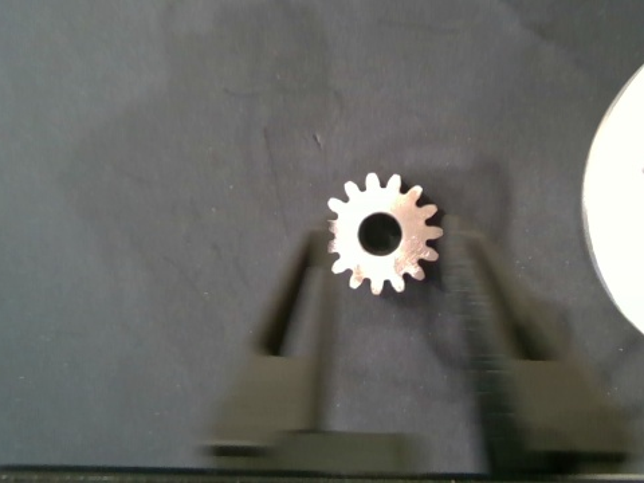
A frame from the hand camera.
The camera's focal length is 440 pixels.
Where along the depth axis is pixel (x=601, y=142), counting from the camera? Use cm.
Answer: 15
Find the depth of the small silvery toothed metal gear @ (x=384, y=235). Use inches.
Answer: 7
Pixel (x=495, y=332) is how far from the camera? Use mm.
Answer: 86
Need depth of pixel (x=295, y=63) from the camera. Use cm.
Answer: 17
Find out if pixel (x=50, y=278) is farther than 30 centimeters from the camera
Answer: no
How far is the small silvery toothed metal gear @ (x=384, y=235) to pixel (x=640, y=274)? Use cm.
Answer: 9
